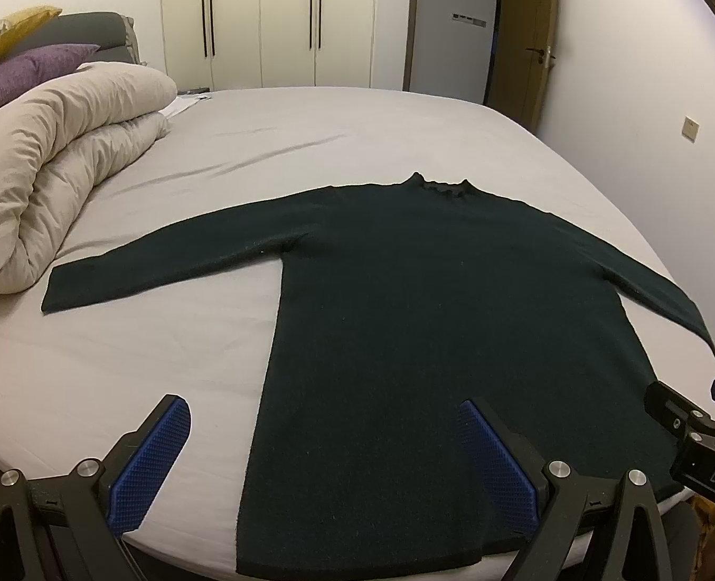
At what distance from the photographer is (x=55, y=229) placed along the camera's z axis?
0.35 meters

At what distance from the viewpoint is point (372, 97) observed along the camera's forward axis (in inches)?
43.41

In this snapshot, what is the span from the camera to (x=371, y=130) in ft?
2.48

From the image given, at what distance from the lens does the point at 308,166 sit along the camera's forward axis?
566mm

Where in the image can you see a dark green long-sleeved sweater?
[417, 303]

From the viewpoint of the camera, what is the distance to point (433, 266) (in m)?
0.36

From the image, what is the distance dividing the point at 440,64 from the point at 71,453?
142.10 inches

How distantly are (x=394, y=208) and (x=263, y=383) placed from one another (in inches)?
11.98

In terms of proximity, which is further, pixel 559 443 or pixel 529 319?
pixel 529 319

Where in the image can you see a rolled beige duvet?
(16, 176)

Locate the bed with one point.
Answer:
[312, 123]

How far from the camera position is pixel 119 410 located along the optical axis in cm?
20.7

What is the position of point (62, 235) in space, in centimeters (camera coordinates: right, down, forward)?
(-48.8, -10.2, 37.5)

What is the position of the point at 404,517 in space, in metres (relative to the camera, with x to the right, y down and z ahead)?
(0.035, 0.145, 0.173)

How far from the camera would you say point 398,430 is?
8.69 inches

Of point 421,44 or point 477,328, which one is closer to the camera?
point 477,328

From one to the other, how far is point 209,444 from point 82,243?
42.4 cm

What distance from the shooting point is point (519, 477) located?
0.214 ft

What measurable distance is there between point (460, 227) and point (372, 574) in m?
0.40
